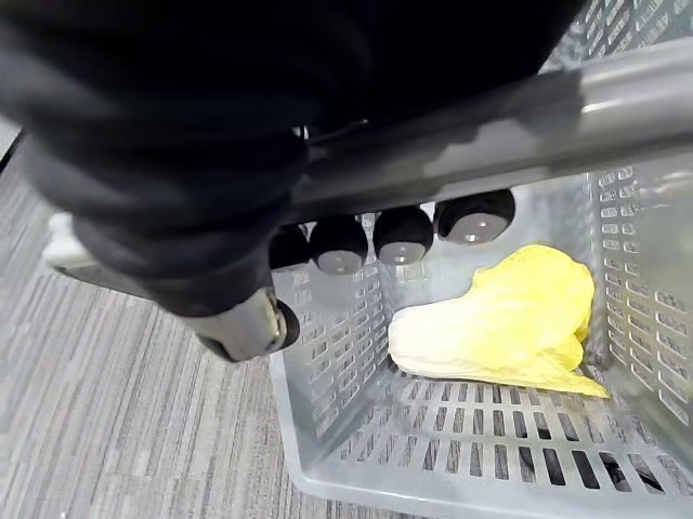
Q1. What's the distance from my viewpoint to the surface at (374, 388) in inches? Roughly is fine. Number only.
A1. 13

Q2. Please report the distance between the lens and the basket at (347, 357). Use inches. Roughly is fine. Number only.
A2. 12

Q3. What's the camera depth reading for the surface at (313, 412) in inches? Roughly is fine. Number only.
A3. 10

